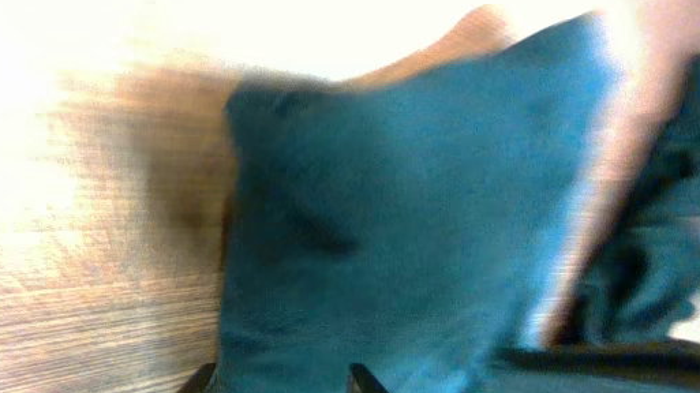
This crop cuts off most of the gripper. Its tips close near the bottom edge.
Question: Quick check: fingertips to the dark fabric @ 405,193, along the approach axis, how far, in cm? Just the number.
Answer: 10.0

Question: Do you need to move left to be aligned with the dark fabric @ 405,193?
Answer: no

